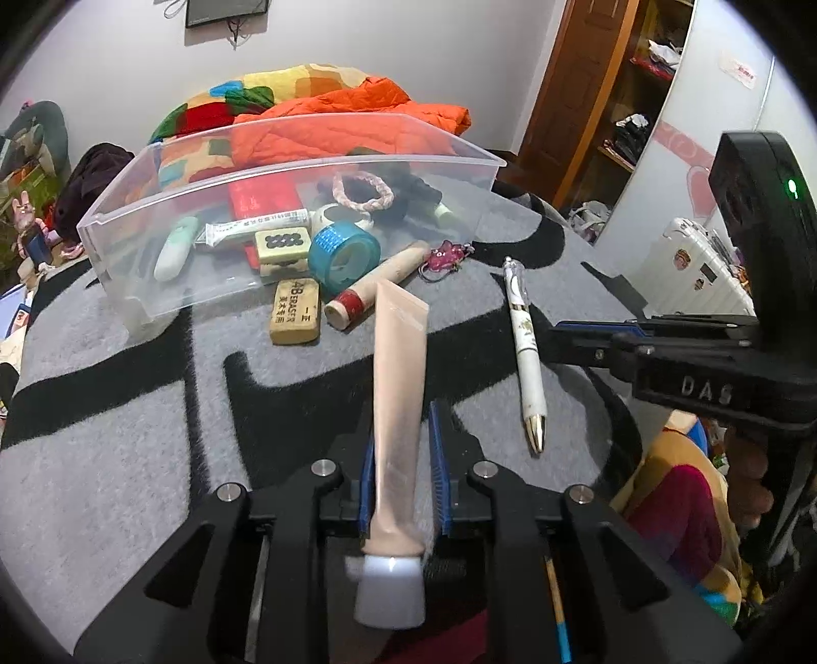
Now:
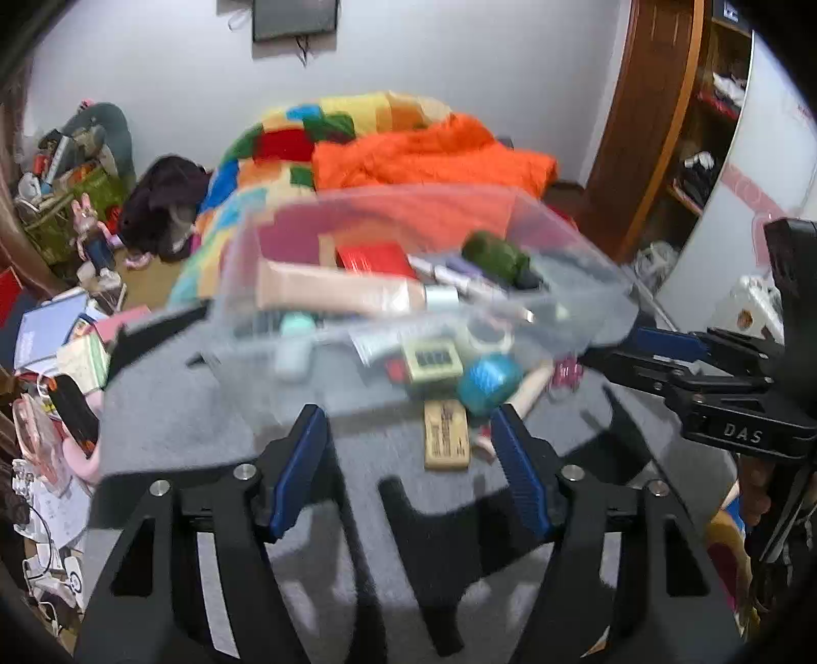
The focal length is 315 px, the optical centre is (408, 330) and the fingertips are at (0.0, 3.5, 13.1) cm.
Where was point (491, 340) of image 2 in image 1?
[347, 219]
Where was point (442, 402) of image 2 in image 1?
[296, 280]
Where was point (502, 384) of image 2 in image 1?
[347, 240]
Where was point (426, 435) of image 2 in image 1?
[273, 308]
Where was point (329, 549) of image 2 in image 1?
[169, 429]
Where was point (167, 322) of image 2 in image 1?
[78, 264]
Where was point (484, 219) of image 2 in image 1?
[369, 137]
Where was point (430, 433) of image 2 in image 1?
[278, 305]
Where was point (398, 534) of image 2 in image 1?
[236, 408]
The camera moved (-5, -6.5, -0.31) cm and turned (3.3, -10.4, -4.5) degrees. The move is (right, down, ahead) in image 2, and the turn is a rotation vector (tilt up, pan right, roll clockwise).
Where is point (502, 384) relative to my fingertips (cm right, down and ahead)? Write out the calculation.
Match in image 1: (347, 240)
Lens distortion: small
Without the rotation = (347, 240) rotated by (-3.3, 10.4, 4.5) degrees = (412, 258)
Shift in y = 258 − 384 = -126 px
Pixels from centre = 258 − 330 = -72 px
Depth = (focal length × move down − pixels from centre × move ahead) / shift = (315 × (-6.5) − (-72) × (-0.31)) / (-126) = (-2047.5 − 22.32) / (-126) = -2069.82 / (-126) = 16.4 cm
Right of the camera ≈ 5.1 cm
Down from the camera ≈ 3.0 cm
Offset = (right, down, depth) − fingertips = (5.1, 3.0, 16.4) − (0.0, 3.5, 13.1) = (5.1, -0.5, 3.3) cm
Between the fingers? no
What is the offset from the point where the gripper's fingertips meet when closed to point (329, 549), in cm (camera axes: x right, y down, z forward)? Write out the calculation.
Match in image 1: (169, 429)
Lens distortion: too large to triangulate
Depth by eye ≈ 12.3 cm
Right of the camera ≈ -3.9 cm
Down from the camera ≈ 10.8 cm
Offset = (right, down, depth) − fingertips = (-3.9, 10.8, 12.3) − (0.0, 3.5, 13.1) = (-3.9, 7.3, -0.8) cm
Between the fingers? no
